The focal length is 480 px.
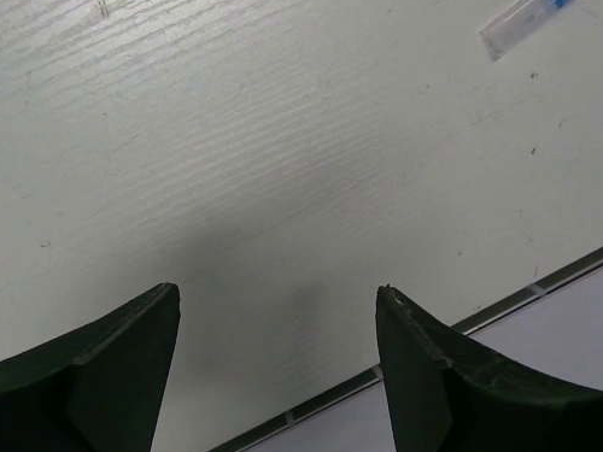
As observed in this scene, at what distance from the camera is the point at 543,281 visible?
0.25m

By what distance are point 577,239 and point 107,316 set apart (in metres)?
0.23

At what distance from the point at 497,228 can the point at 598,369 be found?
114mm

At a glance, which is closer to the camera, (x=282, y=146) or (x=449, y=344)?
(x=449, y=344)

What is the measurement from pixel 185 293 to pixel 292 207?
6.3 cm

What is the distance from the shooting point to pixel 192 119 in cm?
19.8

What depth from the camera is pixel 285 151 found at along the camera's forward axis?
20.8 cm

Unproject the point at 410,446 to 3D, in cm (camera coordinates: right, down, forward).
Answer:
(2.4, 4.9, 10.4)

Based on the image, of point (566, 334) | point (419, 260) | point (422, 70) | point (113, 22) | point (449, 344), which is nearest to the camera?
point (449, 344)

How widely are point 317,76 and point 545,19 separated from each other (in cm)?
10.6

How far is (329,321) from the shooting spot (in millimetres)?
233

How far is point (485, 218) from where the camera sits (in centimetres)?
23.4

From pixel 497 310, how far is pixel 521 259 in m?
0.03

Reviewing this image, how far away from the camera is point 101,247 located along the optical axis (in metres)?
0.20

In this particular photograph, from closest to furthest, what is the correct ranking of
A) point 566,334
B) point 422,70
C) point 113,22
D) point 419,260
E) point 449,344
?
point 449,344
point 113,22
point 422,70
point 419,260
point 566,334

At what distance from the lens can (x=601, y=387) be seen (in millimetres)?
273

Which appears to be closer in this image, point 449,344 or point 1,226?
point 449,344

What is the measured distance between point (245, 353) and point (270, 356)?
13 mm

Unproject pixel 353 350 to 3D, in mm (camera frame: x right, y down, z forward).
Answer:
(27, 63, 240)

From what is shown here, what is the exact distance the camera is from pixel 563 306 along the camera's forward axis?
0.830 ft

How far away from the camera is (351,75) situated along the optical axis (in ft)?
0.67

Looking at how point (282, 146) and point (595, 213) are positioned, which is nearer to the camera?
point (282, 146)

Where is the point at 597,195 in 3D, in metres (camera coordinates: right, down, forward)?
(0.151, -0.015, 0.242)
